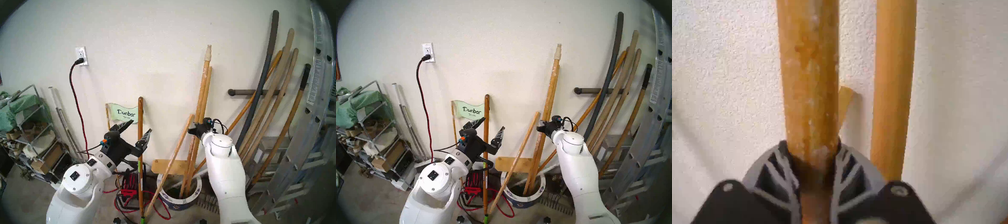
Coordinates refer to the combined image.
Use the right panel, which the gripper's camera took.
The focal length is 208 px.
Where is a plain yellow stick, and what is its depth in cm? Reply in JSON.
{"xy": [894, 31], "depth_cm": 15.0}
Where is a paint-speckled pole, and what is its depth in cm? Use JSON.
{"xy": [805, 31], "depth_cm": 7.8}
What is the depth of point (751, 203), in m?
0.067
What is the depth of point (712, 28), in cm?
26.2
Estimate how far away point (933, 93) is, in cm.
24.3
